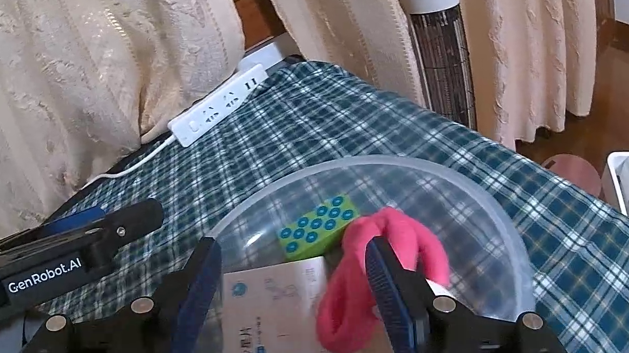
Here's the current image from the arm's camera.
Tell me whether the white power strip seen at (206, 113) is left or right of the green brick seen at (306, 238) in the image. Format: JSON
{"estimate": "left"}
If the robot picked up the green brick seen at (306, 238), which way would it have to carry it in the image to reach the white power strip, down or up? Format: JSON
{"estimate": "up"}
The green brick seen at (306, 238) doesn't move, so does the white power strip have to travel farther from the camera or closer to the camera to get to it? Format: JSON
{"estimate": "closer"}
